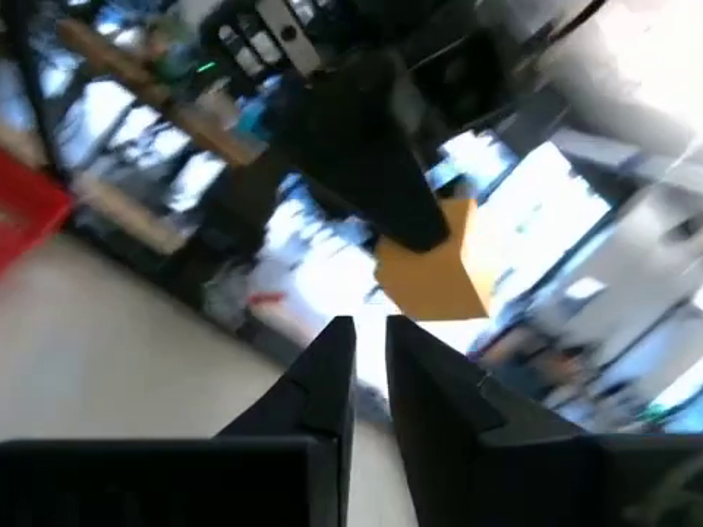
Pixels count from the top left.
Input: Less than 6ft between the lens and the spot at pixel <611, 113>?
Output: no
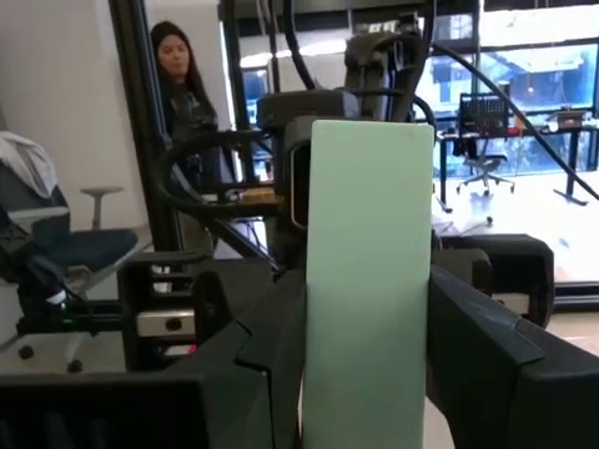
Input: Less than 0.52ft between the lens and the spot at pixel <487, 373>?
Output: yes
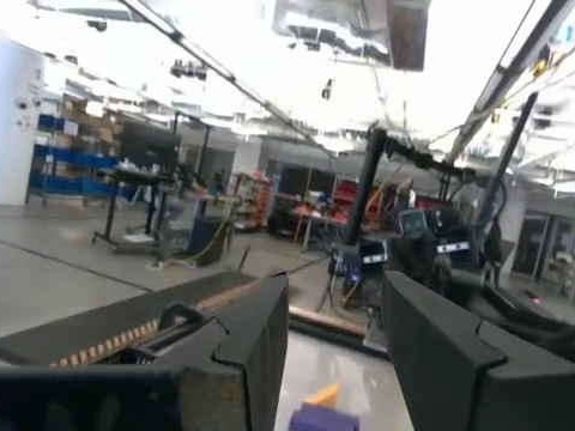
Input: Less than 30ft between the lens and the spot at pixel <96, 268>?
Output: yes
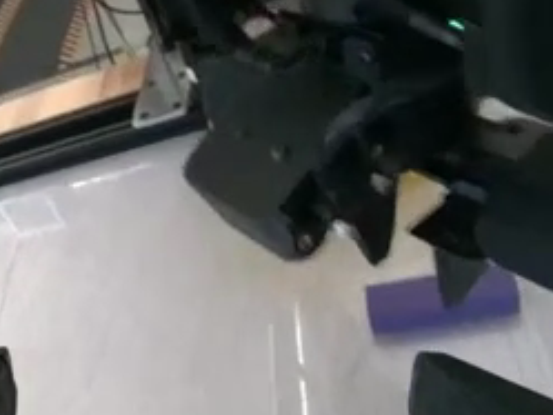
Input: Less than 0.4ft between the lens and the spot at pixel <529, 43>?
Output: no
